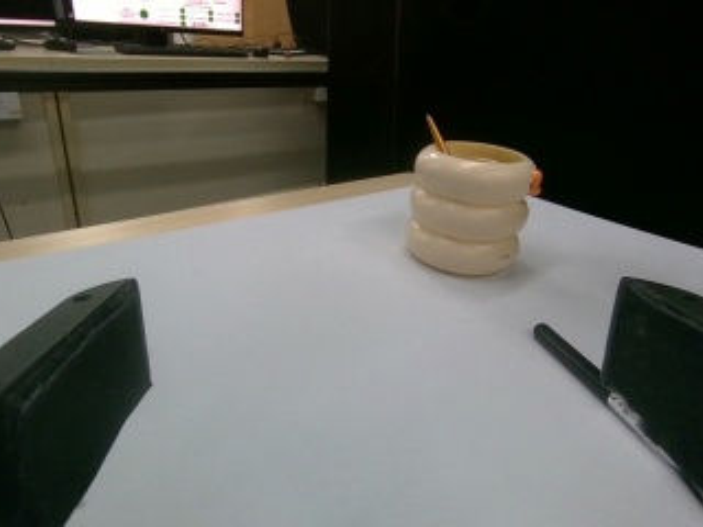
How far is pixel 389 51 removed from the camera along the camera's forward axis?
57.94 inches

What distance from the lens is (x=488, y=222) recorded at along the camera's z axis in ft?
1.285

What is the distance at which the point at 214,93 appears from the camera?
1.573 metres

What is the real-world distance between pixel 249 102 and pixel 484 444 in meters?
1.634

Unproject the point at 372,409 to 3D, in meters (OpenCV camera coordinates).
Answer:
(0.011, 0.080, 0.262)

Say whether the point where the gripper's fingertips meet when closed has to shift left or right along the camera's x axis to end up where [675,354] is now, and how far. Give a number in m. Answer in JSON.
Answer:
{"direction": "right", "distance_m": 0.049}

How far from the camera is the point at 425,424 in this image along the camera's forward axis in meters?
0.256

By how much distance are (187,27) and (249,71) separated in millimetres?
664

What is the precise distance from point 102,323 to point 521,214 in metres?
0.381

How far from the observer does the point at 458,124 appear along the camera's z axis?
1.413 meters

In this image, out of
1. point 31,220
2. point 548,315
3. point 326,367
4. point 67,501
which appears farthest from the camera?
point 31,220

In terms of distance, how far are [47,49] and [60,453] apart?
1.679 m

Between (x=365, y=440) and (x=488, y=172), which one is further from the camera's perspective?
(x=488, y=172)

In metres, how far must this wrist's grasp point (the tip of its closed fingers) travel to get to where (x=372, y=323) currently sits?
0.230

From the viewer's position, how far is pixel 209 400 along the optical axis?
0.256m

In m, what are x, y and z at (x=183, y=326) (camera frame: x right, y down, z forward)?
(-0.113, 0.042, 0.314)

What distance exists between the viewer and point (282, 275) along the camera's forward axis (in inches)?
15.49

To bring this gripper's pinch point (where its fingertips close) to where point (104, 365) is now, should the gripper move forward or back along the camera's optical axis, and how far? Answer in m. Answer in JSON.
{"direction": "back", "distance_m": 0.042}

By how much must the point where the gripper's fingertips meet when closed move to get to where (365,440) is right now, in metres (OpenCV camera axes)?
(0.004, 0.082, 0.128)

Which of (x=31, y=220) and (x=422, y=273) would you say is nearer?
(x=422, y=273)

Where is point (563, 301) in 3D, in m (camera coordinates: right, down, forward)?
(0.172, 0.031, 0.396)

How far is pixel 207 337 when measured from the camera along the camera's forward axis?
307 mm

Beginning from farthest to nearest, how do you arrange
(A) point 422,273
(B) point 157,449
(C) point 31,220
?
(C) point 31,220 → (A) point 422,273 → (B) point 157,449

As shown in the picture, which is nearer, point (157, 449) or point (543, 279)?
point (157, 449)

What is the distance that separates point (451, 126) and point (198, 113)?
32.19 inches

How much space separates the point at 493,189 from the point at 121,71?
0.954 m

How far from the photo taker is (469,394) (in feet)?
0.927
